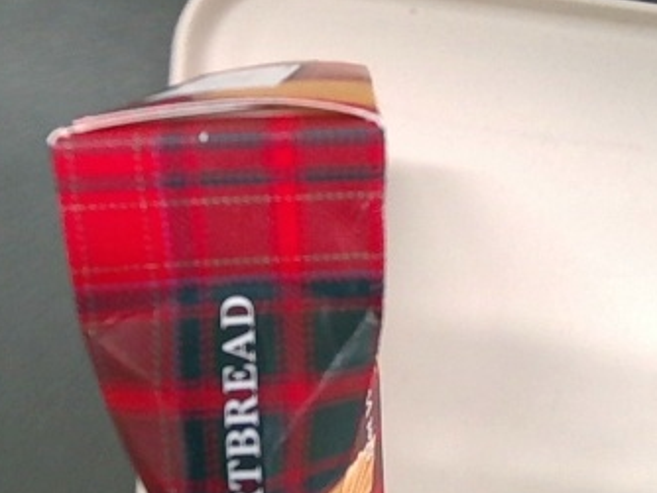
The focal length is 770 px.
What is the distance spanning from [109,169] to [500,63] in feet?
0.71

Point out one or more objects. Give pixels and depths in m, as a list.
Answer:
- red cookie box (231,358): 0.088 m

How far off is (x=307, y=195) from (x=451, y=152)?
193 millimetres

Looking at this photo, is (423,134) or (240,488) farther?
(423,134)

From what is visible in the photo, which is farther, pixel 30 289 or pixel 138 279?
pixel 30 289

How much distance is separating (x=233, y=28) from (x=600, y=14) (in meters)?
0.13

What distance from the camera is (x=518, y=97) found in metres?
0.28

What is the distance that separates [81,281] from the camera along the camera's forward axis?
0.09 metres

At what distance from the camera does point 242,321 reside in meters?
0.09

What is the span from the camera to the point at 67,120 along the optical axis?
0.26 meters

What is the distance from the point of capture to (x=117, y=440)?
264 millimetres

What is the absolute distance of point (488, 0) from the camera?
0.27 meters

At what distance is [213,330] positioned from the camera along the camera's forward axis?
0.09 meters

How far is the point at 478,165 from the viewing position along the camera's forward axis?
10.78 inches

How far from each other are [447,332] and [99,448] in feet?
0.42

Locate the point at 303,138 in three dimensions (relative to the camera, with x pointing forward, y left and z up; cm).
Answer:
(8.6, 0.3, 1.2)

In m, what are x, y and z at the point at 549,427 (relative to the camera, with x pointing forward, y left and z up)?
(0.278, -0.081, -0.067)
